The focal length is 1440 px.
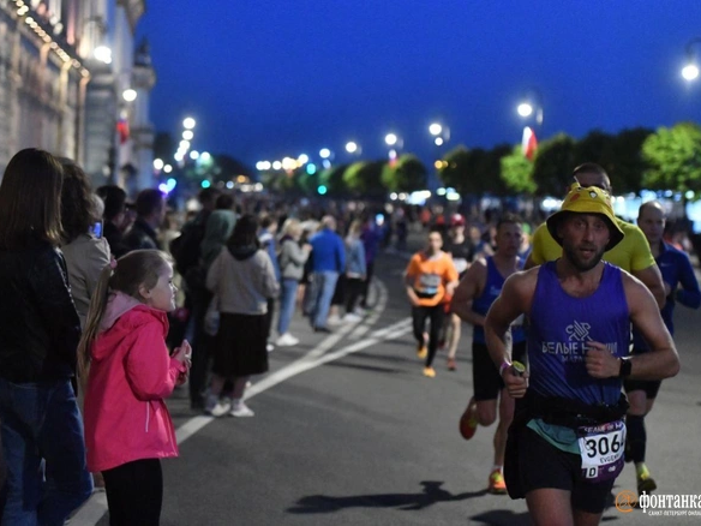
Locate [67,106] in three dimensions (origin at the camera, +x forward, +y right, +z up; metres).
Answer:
(58.68, -11.57, 6.41)

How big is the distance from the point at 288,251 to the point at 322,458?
9.79 meters

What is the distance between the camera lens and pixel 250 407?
12.1 m

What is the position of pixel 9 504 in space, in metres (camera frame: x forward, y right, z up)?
(5.80, -1.38, -0.98)

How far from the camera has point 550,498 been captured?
5157 mm

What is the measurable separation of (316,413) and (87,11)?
5437 centimetres

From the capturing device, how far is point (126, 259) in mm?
5507

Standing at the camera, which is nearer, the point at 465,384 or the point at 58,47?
the point at 465,384

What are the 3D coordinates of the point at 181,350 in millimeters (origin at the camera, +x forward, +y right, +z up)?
(5512, -648, -334)

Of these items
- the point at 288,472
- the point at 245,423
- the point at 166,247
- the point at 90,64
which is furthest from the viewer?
the point at 90,64

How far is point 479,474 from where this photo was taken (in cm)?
903

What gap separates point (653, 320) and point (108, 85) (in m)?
63.6

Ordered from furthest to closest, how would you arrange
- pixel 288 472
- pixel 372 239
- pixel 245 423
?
pixel 372 239 > pixel 245 423 > pixel 288 472

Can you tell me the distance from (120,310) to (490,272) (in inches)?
172

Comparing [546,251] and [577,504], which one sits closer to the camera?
[577,504]

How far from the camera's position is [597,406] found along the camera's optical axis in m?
5.22

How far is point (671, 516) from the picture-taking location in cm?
785

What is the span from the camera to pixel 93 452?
5.31 metres

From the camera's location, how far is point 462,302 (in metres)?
9.32

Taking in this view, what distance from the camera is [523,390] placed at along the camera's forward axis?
5117mm

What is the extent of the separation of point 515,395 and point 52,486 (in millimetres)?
1953

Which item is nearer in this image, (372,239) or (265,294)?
(265,294)

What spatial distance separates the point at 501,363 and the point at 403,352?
12233 mm
